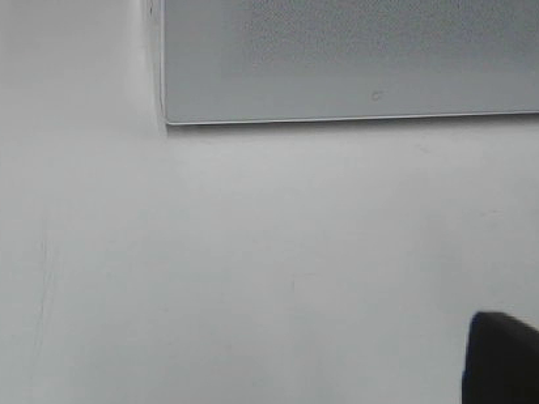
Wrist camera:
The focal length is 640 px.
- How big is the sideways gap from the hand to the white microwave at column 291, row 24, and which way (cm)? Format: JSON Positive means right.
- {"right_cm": 6.7}
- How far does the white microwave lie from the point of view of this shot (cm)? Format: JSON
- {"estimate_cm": 47.9}
